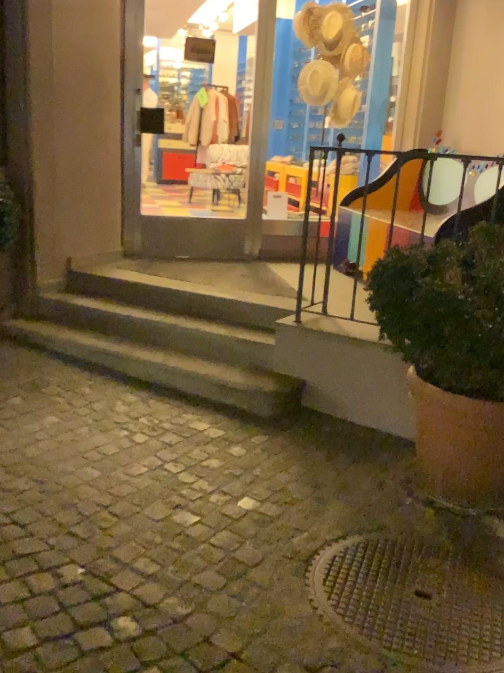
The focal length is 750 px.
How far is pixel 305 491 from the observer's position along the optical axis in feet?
9.68

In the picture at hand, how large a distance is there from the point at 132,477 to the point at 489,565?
4.39 feet

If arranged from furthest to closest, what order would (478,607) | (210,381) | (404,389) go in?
(210,381)
(404,389)
(478,607)

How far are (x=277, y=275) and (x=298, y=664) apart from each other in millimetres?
3233

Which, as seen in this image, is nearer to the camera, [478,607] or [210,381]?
[478,607]

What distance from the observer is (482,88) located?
16.2 ft

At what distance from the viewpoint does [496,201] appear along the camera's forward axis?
3.84 metres

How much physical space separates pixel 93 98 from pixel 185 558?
3285 mm

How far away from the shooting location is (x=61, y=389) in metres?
3.70

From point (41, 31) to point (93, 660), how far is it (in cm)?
372

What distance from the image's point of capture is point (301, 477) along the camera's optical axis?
3.06 meters

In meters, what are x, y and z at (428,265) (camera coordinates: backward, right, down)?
(-2.77, 0.65, -0.26)

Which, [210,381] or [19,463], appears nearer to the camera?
[19,463]

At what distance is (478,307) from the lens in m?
2.57

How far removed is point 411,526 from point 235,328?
5.84ft

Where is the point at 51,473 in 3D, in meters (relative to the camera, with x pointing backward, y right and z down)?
(-2.88, -0.77, 0.53)

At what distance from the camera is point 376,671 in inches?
79.1

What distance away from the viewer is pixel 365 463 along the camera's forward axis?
3.25 m

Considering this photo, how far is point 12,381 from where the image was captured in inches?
147

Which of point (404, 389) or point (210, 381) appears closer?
point (404, 389)

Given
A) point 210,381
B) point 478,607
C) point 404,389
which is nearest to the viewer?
point 478,607

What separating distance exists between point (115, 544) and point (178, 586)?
301mm

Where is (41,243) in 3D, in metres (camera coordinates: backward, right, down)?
(-4.69, -1.32, -0.58)
